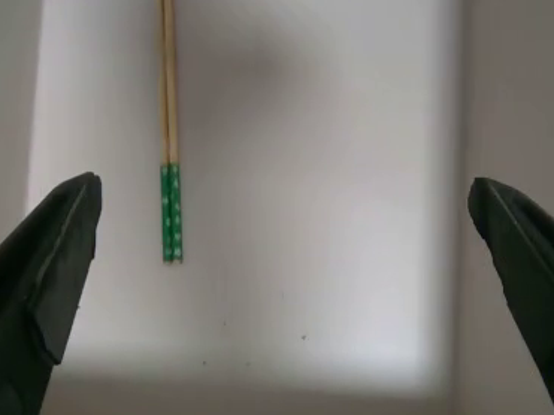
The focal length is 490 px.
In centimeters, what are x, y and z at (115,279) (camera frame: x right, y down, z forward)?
(-12.0, 5.4, 35.8)

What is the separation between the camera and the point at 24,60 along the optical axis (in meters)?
0.338

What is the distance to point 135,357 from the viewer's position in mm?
353

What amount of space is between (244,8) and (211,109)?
0.082 m

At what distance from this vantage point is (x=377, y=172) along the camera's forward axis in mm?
365

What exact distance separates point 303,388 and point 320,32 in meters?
0.263

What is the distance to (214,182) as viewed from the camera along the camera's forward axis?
36.5 cm

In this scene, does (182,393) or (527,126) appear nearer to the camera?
(527,126)

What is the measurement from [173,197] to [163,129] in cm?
5.2

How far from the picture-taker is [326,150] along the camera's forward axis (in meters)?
0.366

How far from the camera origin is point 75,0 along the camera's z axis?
36.4cm

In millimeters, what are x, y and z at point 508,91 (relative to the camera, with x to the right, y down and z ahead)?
(137, -69, 296)

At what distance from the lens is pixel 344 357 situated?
0.356 metres

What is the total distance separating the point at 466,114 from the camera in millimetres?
351

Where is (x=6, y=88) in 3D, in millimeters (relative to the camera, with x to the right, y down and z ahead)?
(-182, -80, 318)

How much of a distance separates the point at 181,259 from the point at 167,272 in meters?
0.014

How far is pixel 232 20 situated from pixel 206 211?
0.482 feet

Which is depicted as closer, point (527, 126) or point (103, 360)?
point (527, 126)

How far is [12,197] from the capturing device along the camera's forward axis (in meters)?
0.334

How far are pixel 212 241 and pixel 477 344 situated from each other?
192 millimetres
